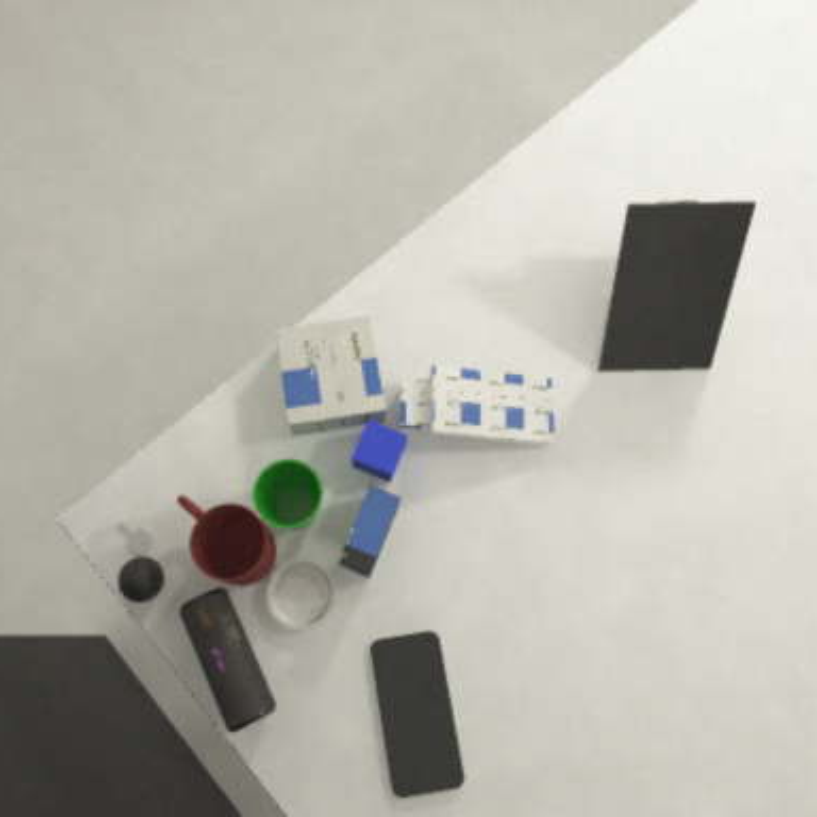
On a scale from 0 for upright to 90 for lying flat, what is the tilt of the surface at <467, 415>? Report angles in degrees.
76
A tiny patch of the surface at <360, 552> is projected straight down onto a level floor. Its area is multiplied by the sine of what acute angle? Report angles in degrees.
90
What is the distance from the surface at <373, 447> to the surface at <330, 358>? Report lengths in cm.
11
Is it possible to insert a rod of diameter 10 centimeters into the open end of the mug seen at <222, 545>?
nope
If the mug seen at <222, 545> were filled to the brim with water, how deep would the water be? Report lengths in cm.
9
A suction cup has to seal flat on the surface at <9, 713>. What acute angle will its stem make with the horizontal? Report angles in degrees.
0
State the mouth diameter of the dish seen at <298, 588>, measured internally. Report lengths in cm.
7
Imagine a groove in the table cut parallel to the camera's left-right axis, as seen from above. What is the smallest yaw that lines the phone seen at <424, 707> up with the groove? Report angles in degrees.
80
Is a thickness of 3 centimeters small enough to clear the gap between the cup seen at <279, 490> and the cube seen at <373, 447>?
yep
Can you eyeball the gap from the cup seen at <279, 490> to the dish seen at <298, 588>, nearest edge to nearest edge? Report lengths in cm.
3
